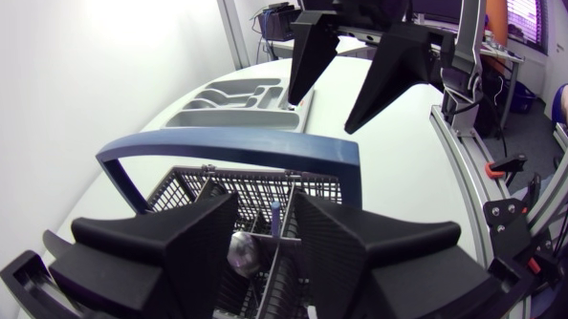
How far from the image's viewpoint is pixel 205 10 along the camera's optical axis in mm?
923

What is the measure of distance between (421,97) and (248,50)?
1.236m

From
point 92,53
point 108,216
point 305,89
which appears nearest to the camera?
point 305,89

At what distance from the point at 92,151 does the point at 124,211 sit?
30.4cm

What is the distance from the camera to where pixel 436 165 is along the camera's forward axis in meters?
0.324

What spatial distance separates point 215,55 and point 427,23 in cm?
184.9

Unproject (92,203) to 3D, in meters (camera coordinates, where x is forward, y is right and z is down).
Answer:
(0.388, -0.488, 0.129)

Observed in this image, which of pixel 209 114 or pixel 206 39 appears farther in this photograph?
pixel 206 39

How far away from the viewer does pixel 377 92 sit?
0.128 m

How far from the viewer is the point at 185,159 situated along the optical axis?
0.466 metres

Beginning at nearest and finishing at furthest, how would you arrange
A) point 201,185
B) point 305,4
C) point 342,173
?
point 342,173 < point 201,185 < point 305,4

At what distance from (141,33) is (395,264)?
0.927 m

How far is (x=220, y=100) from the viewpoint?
2.078 feet

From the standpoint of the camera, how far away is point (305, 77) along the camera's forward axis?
0.188 m

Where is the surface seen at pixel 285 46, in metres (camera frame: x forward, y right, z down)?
(1.154, 0.018, -0.665)

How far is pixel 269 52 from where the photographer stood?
1.373 m

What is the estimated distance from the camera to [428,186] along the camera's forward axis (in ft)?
0.976

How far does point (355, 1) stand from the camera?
133 mm

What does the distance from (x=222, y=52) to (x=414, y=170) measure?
3.946 ft

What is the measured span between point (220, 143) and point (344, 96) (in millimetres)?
521

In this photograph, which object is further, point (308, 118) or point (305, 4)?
point (305, 4)

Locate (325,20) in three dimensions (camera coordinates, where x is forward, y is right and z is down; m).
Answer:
(0.169, 0.041, -0.128)

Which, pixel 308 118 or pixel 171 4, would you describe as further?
pixel 171 4
